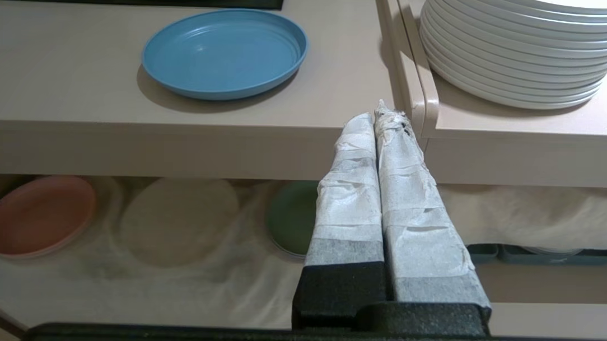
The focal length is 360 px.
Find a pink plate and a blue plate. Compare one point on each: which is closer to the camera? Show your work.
Pink plate: at (41, 216), depth ≈ 75.9 cm
Blue plate: at (227, 53), depth ≈ 46.7 cm
Depths: 46.7 < 75.9
Closer: blue plate
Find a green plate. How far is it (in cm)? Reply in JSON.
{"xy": [292, 208], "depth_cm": 78.8}
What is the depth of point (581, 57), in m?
0.360
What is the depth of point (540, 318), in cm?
81.7
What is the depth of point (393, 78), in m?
0.450
